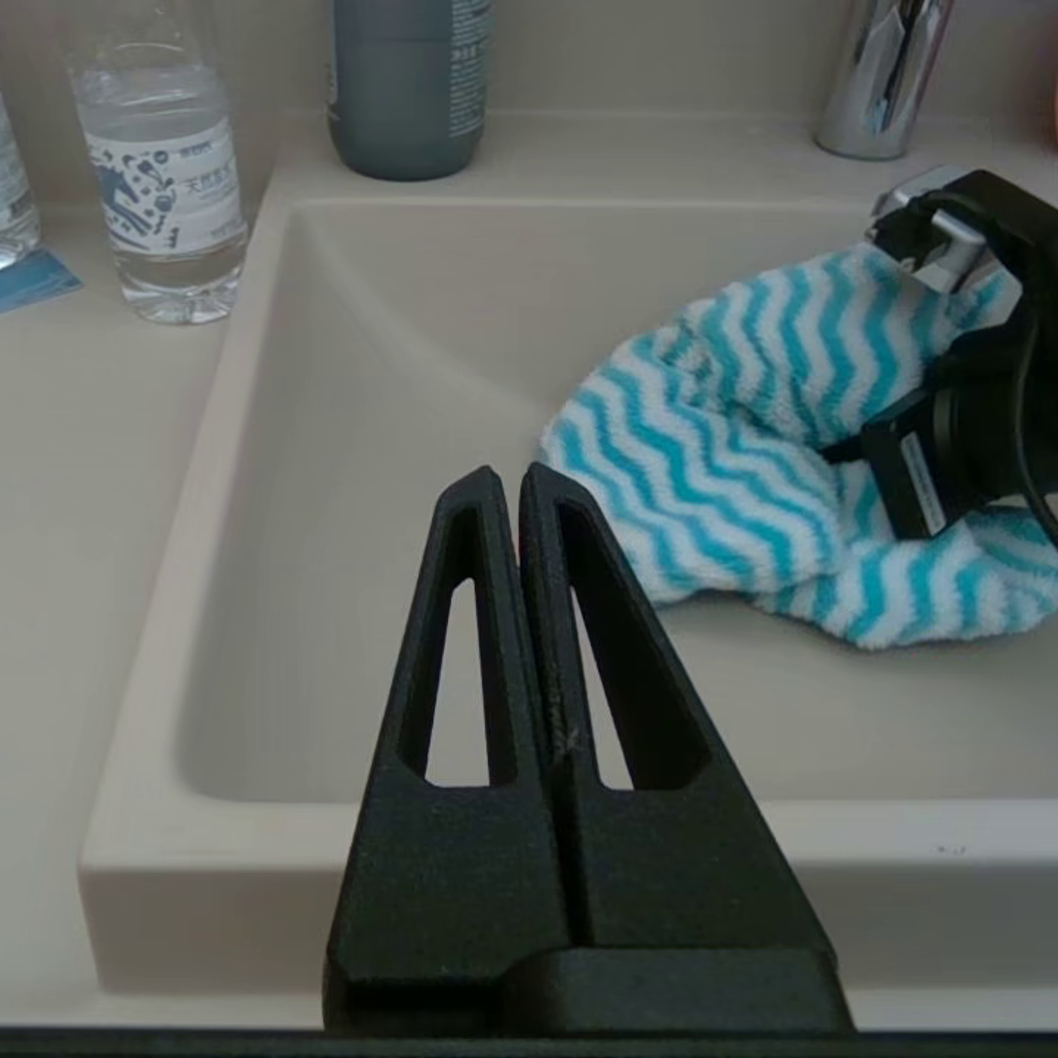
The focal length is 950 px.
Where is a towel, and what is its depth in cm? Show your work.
Location: (732, 443)
Endpoints: (755, 275), (830, 635)
Apparent span = √((830 − 755)² + (635 − 275)²) = 368 px
Physical span ≈ 14.2 cm
Depth = focal length × physical span / apparent span = 950 × 14.2 / 368 = 36.7 cm
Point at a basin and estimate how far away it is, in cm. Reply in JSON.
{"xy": [397, 368], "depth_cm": 45.8}
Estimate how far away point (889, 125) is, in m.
0.47
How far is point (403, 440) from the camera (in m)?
0.44
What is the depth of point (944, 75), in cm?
49.7
